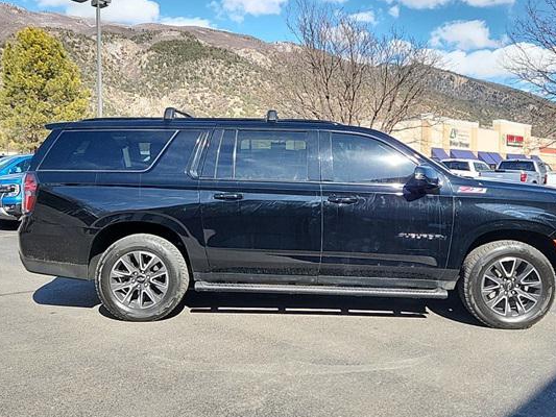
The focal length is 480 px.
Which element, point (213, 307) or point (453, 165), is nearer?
point (213, 307)

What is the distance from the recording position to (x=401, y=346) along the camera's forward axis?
414 cm

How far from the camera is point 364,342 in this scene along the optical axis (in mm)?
4217

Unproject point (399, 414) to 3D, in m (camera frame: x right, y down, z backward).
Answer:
(0.77, 1.31, -3.04)

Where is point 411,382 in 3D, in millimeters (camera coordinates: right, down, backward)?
(976, 1269, -3489)

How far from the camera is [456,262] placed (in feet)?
15.1

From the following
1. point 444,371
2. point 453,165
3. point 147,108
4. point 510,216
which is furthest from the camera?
point 147,108

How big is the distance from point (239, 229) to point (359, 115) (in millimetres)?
17747

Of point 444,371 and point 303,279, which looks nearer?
point 444,371

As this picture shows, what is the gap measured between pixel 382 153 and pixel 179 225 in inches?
82.3

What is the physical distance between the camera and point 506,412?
10.1 ft

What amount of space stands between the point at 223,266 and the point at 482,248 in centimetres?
253

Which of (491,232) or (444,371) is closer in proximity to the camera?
(444,371)

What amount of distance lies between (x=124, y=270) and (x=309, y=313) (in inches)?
75.3

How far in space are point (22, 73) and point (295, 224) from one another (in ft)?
96.4

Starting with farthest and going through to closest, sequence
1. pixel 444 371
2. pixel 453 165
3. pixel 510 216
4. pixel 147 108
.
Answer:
pixel 147 108, pixel 453 165, pixel 510 216, pixel 444 371

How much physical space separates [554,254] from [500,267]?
63 centimetres

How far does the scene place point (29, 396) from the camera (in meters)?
3.27

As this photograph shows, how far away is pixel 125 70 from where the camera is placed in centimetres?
7230

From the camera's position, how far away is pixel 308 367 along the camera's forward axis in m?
3.73

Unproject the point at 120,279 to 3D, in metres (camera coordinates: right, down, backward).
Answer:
(-1.55, 0.71, -4.82)

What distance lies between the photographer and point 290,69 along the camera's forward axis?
21668 millimetres

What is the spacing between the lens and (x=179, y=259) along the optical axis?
188 inches
